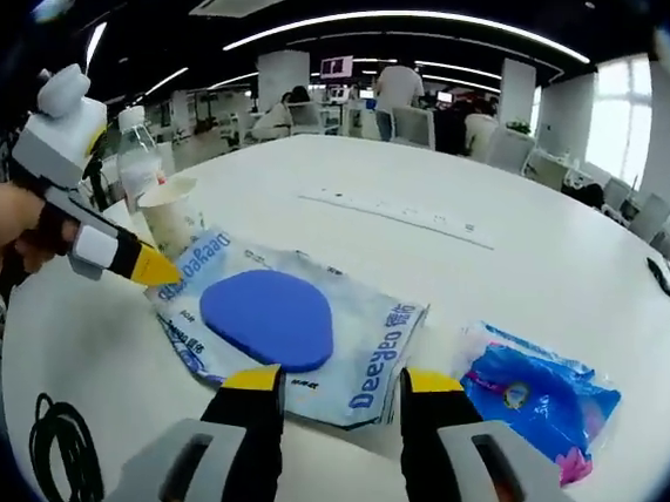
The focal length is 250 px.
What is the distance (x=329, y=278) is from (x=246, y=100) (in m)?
5.696

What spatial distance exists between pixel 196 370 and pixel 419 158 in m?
0.691

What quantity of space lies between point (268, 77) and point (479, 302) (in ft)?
19.073

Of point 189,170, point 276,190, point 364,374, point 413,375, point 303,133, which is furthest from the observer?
point 303,133

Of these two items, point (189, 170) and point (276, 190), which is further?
point (189, 170)

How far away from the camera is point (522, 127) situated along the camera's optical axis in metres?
2.211

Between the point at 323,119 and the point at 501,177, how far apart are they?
257.0 cm

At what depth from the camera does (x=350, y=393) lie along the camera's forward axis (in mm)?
118

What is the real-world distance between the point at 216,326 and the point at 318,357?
0.249 feet

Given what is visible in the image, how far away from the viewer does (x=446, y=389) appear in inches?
3.16

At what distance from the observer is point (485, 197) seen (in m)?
0.411

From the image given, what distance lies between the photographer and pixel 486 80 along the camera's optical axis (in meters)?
3.715

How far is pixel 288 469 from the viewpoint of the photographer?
89 mm

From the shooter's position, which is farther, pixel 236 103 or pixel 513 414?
pixel 236 103

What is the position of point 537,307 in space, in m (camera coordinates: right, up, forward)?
(0.199, -0.054, 0.178)

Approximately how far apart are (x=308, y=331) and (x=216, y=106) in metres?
5.777

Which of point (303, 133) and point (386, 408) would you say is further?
point (303, 133)

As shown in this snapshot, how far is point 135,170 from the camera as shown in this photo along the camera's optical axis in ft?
0.607

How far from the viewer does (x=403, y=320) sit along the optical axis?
15.6cm

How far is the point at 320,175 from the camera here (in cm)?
46.7

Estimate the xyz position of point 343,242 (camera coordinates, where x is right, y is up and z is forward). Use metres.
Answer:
(0.009, 0.010, 0.268)

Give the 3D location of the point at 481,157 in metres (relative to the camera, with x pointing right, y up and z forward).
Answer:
(1.099, 0.716, 1.539)

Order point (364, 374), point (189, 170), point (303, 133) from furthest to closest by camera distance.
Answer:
point (303, 133) → point (189, 170) → point (364, 374)
